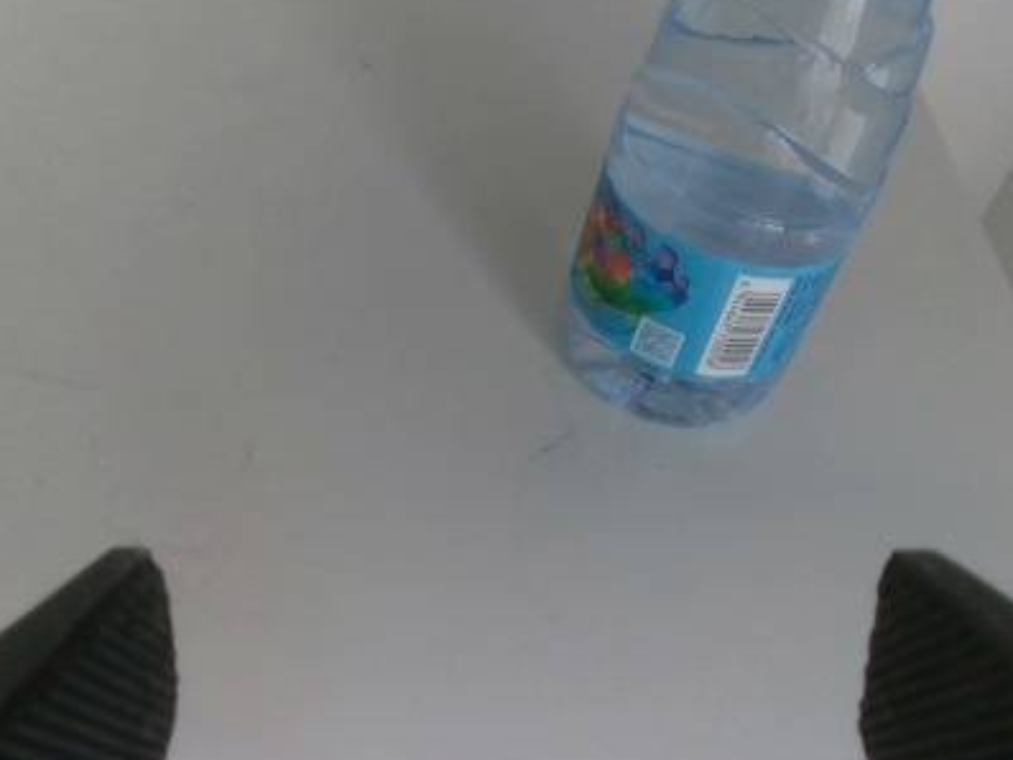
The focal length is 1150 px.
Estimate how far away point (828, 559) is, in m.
0.29
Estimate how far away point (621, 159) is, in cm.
27.8
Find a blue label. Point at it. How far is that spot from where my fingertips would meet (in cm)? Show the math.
Where the fingertips would meet: pixel (530, 623), depth ≈ 11.9 cm
Blue label: pixel (702, 304), depth ≈ 27.3 cm
Forward = object depth - fingertip depth = 27.3 - 11.9 = 15.4 cm
Right of the fingertips ≈ 4.9 cm
Down from the fingertips ≈ -3.4 cm
Distance = sqrt(forward^2 + right^2 + down^2) = sqrt(15.4^2 + 4.9^2 + (-3.4)^2) = 16.5 cm
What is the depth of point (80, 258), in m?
0.31
